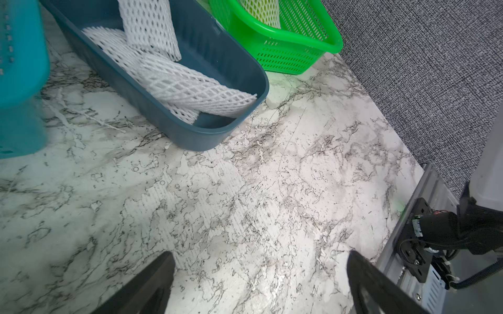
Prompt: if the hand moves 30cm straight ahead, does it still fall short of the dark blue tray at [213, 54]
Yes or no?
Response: No

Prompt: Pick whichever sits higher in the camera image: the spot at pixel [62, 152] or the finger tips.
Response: The spot at pixel [62, 152]

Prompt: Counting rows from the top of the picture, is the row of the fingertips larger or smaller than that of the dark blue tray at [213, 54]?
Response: Larger

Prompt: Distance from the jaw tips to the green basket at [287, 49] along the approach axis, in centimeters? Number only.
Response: 29.6

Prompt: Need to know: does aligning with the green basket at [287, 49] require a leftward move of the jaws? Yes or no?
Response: No

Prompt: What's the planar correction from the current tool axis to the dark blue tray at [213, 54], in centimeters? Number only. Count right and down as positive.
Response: [-6.5, -10.3]

